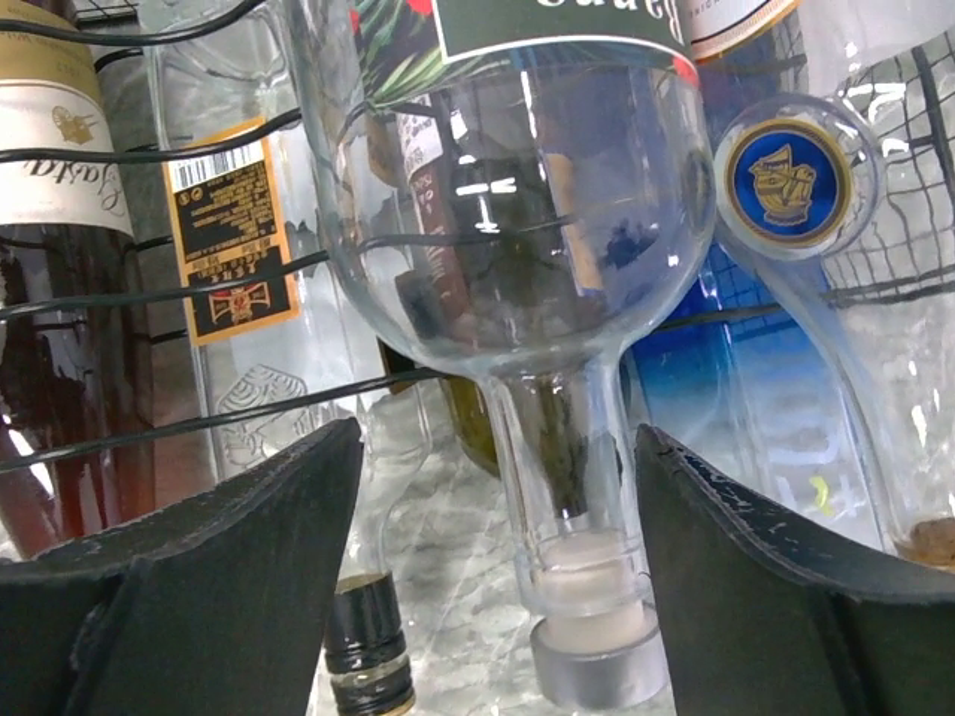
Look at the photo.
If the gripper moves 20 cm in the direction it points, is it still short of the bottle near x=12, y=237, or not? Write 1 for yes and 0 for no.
0
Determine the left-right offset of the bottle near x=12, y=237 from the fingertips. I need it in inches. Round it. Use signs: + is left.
7
